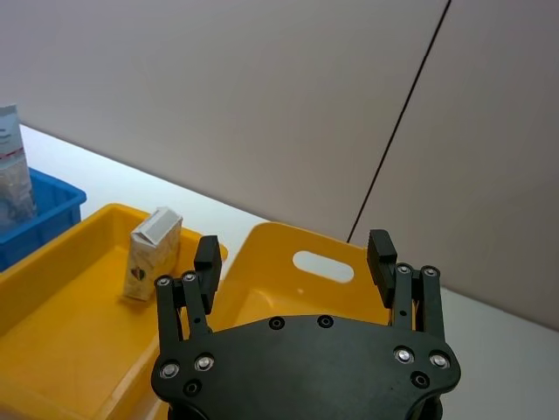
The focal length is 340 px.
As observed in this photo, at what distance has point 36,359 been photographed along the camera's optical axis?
34.7cm

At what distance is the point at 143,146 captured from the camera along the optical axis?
659 millimetres

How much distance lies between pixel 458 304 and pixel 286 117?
0.420 m

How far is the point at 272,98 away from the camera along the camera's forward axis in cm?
52.7

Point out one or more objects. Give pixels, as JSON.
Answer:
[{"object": "oval handle cutout", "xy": [324, 264]}]

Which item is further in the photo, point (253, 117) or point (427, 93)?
point (253, 117)

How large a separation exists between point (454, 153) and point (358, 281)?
8.76 inches

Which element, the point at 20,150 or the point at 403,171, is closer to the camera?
the point at 20,150

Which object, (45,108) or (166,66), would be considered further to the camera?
(45,108)

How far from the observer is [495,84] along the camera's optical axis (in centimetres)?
41.1

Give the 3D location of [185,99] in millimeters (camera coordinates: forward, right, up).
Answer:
(578, -160, 185)

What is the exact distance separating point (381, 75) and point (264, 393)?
449 millimetres

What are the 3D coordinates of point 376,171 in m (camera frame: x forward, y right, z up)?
(0.531, 0.147, 0.057)

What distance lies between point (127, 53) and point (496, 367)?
74.6cm

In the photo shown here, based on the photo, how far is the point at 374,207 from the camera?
0.565m

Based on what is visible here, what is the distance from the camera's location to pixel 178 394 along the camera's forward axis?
0.327ft

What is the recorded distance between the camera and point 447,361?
0.350ft

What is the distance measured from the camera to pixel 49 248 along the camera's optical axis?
38.2 cm
